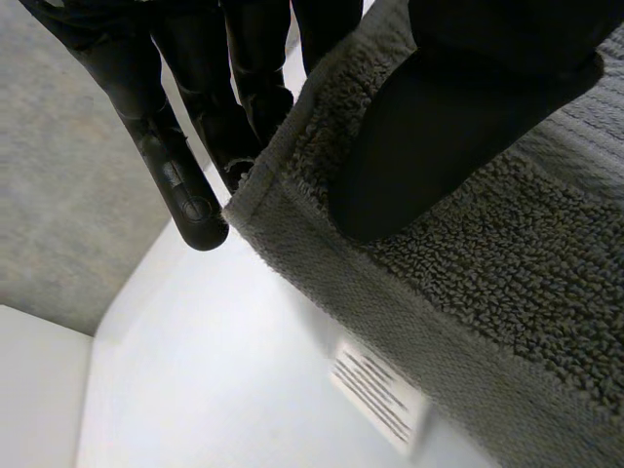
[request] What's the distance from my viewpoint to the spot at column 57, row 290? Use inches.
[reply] about 21.1 inches
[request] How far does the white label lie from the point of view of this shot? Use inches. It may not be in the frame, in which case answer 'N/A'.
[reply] about 5.8 inches
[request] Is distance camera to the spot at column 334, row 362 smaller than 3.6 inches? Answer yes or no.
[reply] no
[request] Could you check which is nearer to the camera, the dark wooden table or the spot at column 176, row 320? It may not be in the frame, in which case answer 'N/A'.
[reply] N/A
